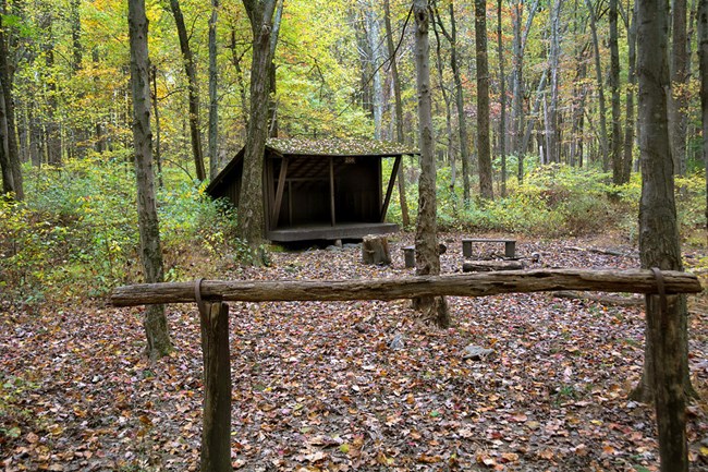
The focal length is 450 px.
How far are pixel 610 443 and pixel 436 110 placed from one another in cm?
3349

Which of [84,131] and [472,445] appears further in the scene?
[84,131]

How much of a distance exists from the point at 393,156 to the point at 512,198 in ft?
18.5

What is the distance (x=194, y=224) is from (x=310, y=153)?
435cm

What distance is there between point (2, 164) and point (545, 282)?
12834 mm

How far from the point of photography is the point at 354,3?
22.8 metres

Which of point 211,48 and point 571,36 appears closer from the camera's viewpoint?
point 211,48

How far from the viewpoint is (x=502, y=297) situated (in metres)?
8.91

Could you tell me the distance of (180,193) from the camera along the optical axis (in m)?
11.9

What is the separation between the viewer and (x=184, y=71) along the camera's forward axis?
18688mm

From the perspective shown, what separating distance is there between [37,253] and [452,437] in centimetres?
843

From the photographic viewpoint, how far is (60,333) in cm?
690

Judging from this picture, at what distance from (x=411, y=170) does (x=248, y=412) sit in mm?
30754

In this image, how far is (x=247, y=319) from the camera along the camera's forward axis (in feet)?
25.6

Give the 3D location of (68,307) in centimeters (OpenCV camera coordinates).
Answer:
(-506, 127, 791)

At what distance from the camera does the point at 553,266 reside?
34.0 ft

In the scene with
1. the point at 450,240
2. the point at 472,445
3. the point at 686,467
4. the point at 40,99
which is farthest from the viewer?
the point at 40,99

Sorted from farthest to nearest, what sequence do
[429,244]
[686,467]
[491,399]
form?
[429,244] → [491,399] → [686,467]

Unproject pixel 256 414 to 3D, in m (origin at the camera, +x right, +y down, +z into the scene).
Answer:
(-1.06, 1.94, 4.86)

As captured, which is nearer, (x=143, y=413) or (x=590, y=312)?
(x=143, y=413)

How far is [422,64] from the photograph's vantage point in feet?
22.3

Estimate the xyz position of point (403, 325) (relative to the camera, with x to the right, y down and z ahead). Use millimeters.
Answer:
(786, 1416, 7086)

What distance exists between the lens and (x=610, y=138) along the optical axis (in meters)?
28.9
